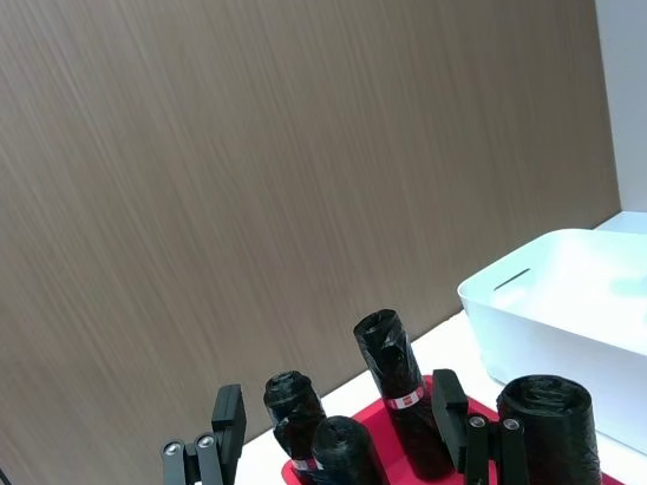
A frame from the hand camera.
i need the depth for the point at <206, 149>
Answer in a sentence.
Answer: That's 510 mm.
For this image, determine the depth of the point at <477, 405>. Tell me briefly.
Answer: Approximately 411 mm.
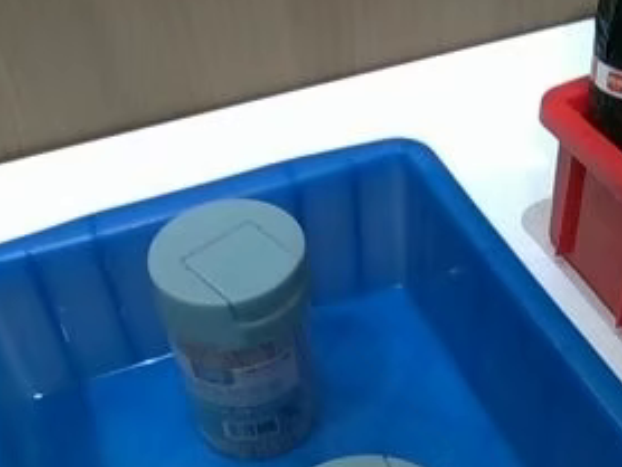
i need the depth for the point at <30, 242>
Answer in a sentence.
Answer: That's 291 mm.
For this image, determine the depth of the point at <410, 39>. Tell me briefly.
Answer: Approximately 506 mm.
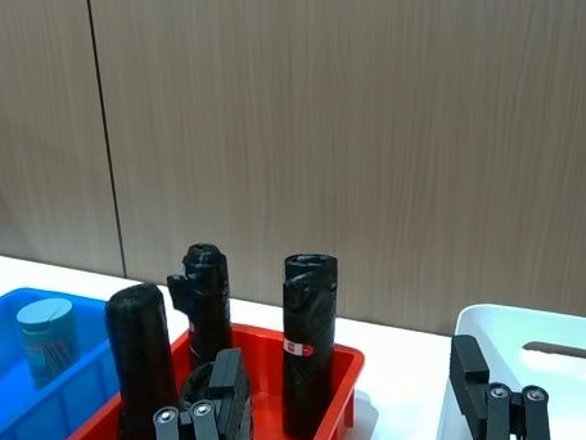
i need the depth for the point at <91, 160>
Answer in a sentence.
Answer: That's 722 mm.
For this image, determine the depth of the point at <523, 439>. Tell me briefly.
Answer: Approximately 127 mm.
